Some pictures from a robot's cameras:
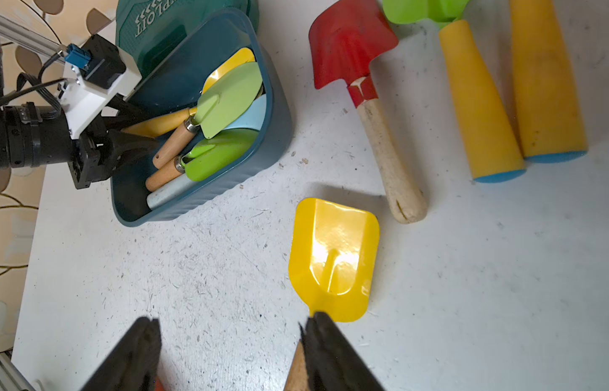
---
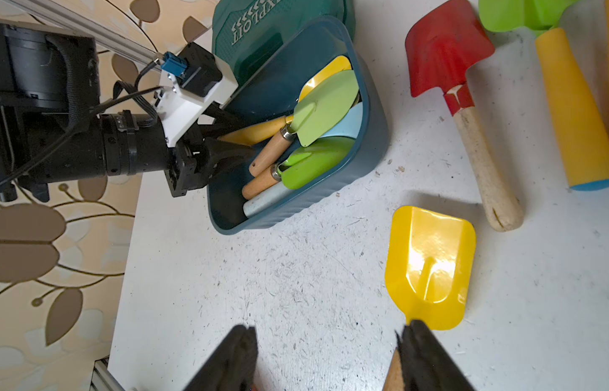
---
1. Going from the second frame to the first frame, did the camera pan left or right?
right
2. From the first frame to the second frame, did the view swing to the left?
yes
